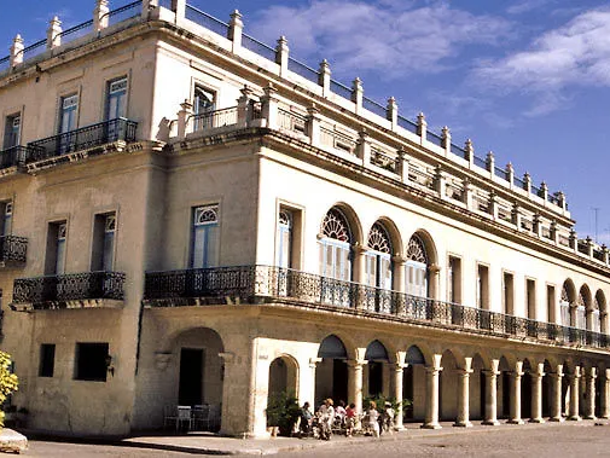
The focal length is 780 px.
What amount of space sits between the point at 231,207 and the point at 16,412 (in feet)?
29.7

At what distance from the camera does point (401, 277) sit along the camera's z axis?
25.3m

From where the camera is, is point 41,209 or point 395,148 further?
point 395,148

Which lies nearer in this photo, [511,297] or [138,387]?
[138,387]

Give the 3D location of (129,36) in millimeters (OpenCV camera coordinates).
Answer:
(-5077, -5567, 22440)

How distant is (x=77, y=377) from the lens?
71.7ft

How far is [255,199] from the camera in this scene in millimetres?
19980

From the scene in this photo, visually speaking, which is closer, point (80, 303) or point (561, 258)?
point (80, 303)

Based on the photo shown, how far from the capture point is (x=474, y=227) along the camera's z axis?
1176 inches

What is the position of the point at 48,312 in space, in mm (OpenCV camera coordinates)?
(-7618, 2479, 22987)

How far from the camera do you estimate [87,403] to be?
69.4ft

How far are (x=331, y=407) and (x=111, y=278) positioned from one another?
272 inches

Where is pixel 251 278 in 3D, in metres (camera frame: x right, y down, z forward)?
(-1.32, 1.23, 19.29)

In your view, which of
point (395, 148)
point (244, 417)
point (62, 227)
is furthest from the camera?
point (395, 148)

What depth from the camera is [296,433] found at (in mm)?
19874

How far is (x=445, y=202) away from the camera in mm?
27472

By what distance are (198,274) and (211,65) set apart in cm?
689

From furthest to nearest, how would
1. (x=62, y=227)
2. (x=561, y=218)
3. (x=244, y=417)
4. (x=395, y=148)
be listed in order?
1. (x=561, y=218)
2. (x=395, y=148)
3. (x=62, y=227)
4. (x=244, y=417)

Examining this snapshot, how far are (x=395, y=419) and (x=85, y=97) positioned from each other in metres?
13.8

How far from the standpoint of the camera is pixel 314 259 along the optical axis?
21790 millimetres

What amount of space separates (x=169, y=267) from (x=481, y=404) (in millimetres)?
17473

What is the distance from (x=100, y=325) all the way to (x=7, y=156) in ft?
25.4

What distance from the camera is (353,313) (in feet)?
70.7
